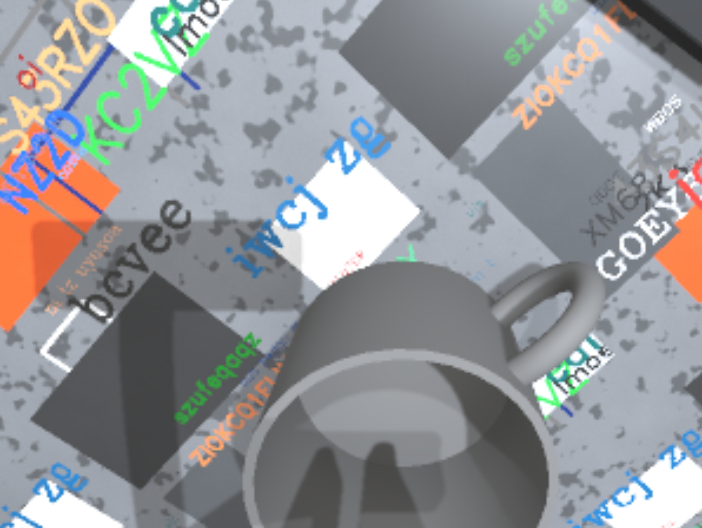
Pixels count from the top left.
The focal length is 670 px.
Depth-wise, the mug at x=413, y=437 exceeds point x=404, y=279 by 4 cm.
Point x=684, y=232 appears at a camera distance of 24 cm.
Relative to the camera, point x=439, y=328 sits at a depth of 19 cm.
